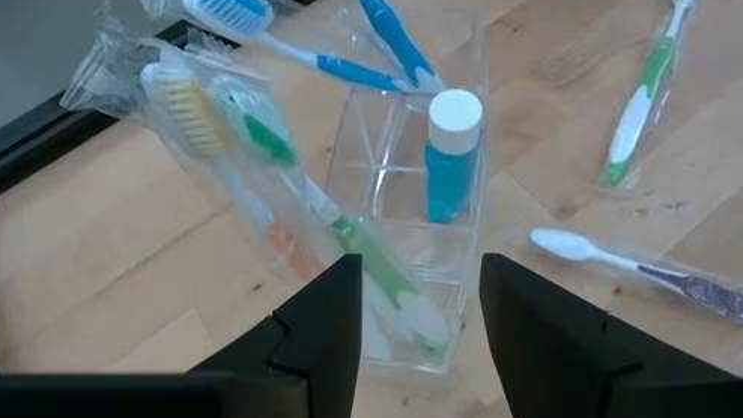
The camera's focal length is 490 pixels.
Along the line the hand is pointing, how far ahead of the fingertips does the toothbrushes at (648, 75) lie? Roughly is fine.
Still 21 centimeters.
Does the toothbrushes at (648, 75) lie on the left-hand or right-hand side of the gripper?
I'm going with right.
